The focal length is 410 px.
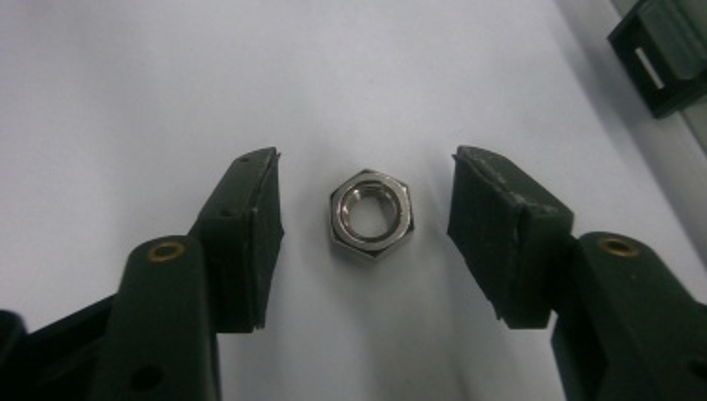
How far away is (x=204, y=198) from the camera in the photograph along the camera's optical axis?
12.0cm

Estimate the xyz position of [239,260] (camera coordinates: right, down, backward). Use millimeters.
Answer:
(-20, 11, -72)

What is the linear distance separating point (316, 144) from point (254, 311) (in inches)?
2.31

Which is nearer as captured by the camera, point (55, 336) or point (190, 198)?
point (55, 336)

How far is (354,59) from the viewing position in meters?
0.126

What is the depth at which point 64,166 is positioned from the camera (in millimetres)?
127

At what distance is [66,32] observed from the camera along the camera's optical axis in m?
0.138

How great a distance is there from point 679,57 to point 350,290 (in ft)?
0.310

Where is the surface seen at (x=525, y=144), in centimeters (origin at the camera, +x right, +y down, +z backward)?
(4.8, -1.6, -11.5)

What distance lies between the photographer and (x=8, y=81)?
0.446 feet

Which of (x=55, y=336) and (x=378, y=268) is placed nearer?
(x=55, y=336)

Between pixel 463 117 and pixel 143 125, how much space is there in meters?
0.099

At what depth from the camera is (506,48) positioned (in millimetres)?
122

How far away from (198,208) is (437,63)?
8.3 centimetres

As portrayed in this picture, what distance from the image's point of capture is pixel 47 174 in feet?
0.415

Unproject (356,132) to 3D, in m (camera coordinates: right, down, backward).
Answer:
(0.001, -0.020, -0.120)

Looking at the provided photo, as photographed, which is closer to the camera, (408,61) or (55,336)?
(55,336)

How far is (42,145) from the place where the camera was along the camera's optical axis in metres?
0.129

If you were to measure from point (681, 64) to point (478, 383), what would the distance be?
87mm

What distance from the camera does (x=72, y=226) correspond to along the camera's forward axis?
0.400ft

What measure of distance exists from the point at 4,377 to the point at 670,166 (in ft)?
0.477
